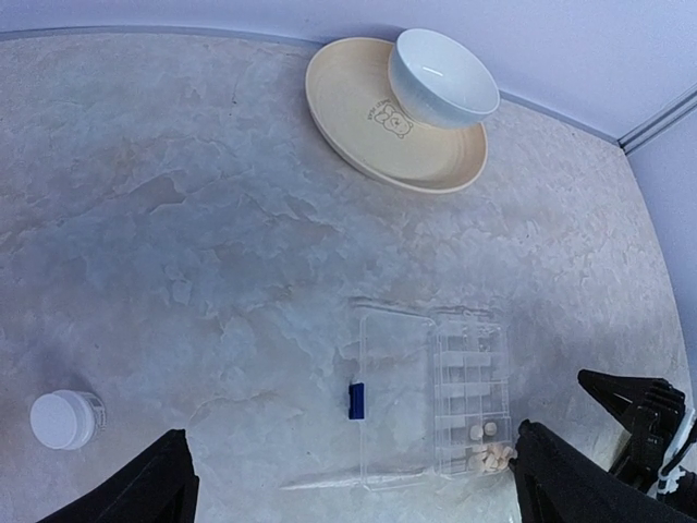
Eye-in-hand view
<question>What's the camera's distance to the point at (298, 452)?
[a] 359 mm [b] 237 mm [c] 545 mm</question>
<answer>b</answer>
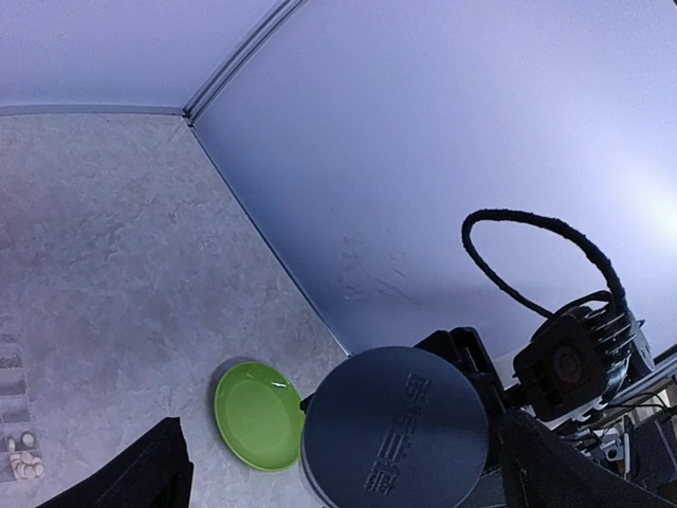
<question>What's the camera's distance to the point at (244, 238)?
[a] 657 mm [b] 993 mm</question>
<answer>a</answer>
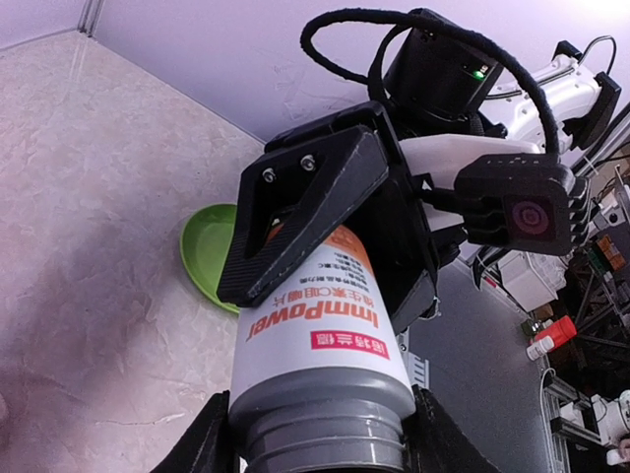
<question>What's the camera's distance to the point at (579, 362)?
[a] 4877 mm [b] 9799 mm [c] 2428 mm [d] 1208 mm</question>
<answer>c</answer>
